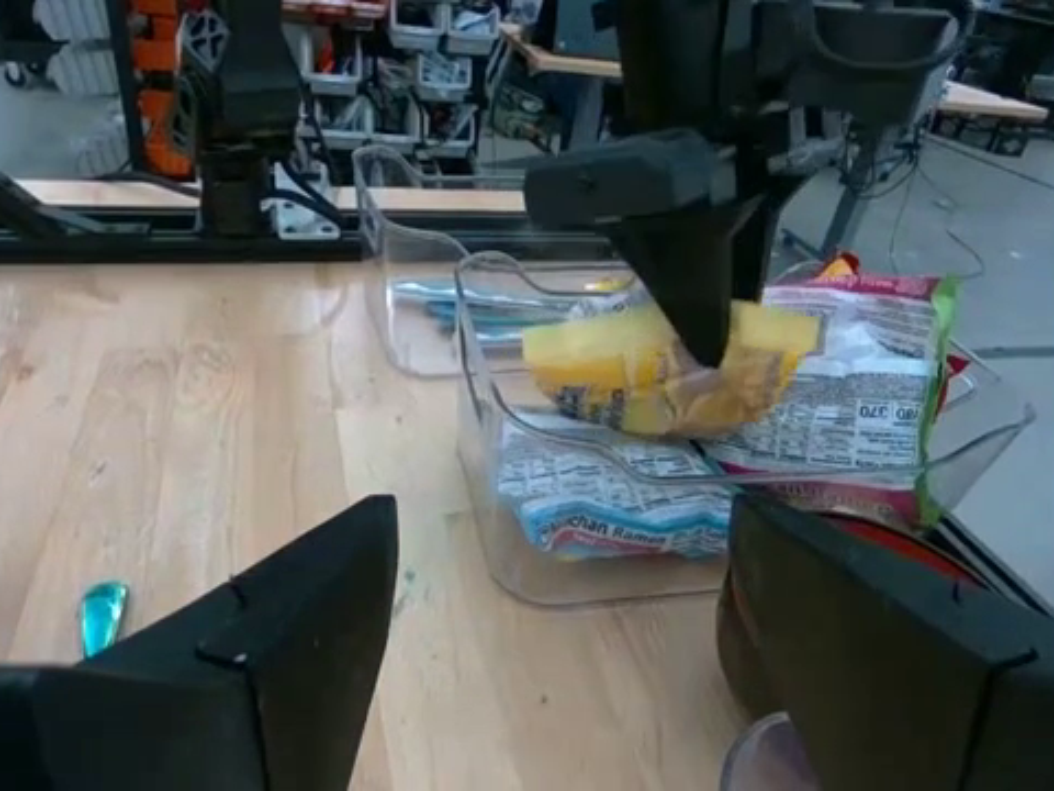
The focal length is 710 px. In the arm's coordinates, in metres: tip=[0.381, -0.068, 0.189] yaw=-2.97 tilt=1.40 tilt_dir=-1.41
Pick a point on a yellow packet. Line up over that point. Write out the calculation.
Yellow packet: at (653, 368)
Going straight down, the gripper lands: below the image
Offset right in the image ~ 0.065 m
Offset up in the image ~ 0.188 m
Image right, in the arm's axes = (cos(yaw), sin(yaw)) = (cos(-2.97), sin(-2.97)) = (-0.985, -0.171)
Image up, in the arm's axes = (-sin(yaw), cos(yaw)) = (0.171, -0.985)
Move = offset right * image right + offset up * image up = 0.065 * (-0.985, -0.171) + 0.188 * (0.171, -0.985) = (-0.032, -0.196) m
Target = tip + move = (0.381, -0.068) + (-0.032, -0.196) = (0.349, -0.264) m
Distance to move = sqrt((-0.032)**2 + (-0.196)**2) = 0.199 m
Lined up before moving (within 0.02 m)? 0.199 >= 0.02, so no
